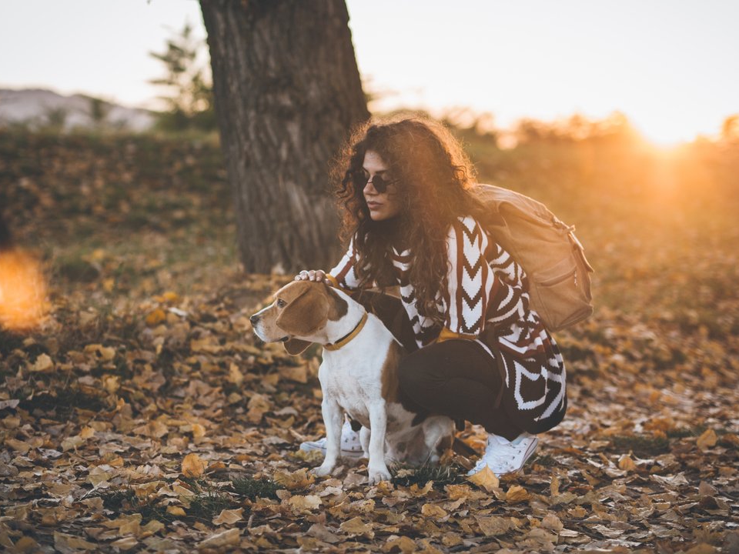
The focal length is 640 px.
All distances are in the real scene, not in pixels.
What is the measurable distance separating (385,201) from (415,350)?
2.79ft

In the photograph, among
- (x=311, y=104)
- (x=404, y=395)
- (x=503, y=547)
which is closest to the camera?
(x=503, y=547)

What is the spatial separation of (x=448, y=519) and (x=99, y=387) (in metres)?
2.59

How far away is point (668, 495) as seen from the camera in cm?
334

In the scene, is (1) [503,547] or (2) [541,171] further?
(2) [541,171]

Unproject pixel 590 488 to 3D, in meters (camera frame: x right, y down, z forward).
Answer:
(1.21, 1.16, 3.43)

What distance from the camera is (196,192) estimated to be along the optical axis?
10.4 meters

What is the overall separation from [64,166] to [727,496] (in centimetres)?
1014

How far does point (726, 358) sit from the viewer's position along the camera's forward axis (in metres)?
7.03

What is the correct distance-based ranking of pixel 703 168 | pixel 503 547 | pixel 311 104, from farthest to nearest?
pixel 703 168 → pixel 311 104 → pixel 503 547

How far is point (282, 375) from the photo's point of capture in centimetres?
498

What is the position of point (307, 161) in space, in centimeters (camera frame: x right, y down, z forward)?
(-53, -100, 554)

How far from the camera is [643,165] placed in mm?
17689

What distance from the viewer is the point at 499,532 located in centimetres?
287

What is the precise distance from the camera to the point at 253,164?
221 inches

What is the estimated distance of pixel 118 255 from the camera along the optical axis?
307 inches

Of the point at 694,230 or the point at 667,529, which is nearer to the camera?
the point at 667,529

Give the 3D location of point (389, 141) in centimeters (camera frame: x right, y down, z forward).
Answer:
(11, -70, 329)

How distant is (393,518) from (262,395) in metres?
2.02

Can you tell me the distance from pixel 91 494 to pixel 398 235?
77.1 inches

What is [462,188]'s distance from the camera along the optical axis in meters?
3.37

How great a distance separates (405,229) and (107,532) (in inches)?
76.1

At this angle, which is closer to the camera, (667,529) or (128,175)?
(667,529)
